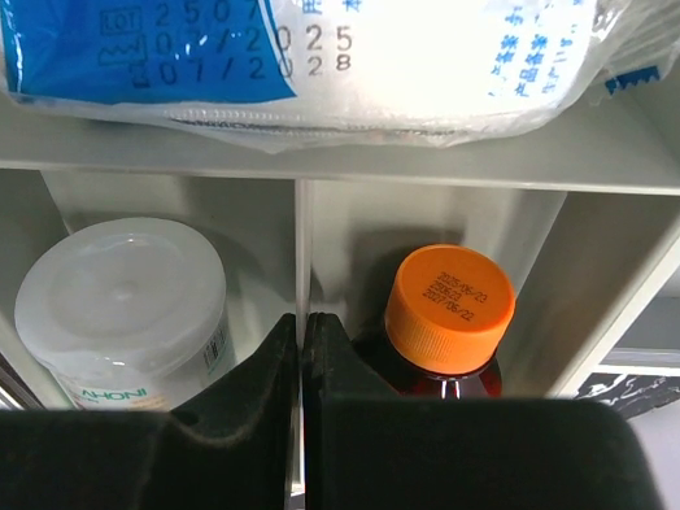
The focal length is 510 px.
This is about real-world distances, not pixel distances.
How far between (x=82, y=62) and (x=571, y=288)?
124 mm

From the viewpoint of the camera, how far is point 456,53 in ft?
0.23

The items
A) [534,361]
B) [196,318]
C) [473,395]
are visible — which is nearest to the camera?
[196,318]

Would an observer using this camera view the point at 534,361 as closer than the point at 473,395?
No

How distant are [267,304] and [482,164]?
0.328 feet

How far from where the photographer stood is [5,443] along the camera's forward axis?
0.03m

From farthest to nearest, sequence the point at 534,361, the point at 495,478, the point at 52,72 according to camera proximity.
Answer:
the point at 534,361
the point at 52,72
the point at 495,478

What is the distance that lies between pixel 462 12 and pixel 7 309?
11.9 centimetres

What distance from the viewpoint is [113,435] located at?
0.03 meters

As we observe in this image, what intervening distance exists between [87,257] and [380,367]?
77 millimetres

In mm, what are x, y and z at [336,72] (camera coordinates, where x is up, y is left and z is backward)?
(25, 0, -70)

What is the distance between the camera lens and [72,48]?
67mm

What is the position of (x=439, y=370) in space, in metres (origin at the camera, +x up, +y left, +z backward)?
(-0.028, -0.024, -0.122)

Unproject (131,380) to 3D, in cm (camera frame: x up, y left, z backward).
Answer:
(-2.7, 4.5, -10.8)

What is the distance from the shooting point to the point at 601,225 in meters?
0.12

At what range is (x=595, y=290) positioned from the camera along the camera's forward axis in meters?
0.13

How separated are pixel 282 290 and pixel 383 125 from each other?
9.8 centimetres

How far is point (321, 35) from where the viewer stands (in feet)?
0.22

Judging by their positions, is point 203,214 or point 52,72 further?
point 203,214

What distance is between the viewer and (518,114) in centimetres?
7.7

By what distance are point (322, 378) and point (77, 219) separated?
0.323 ft

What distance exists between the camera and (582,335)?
0.432 feet

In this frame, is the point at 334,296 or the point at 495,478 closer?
the point at 495,478
